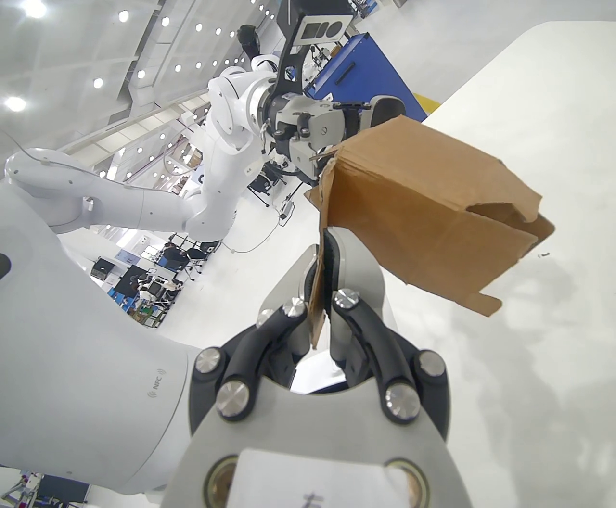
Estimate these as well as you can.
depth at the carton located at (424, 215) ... 11.9 centimeters
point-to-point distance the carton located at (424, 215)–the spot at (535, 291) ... 24.0 centimeters
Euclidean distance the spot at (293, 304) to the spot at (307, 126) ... 21.5 centimeters
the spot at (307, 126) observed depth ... 24.1 centimeters
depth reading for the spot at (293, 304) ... 8.4 centimeters
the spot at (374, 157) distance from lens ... 13.1 centimeters
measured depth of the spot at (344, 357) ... 8.8 centimeters
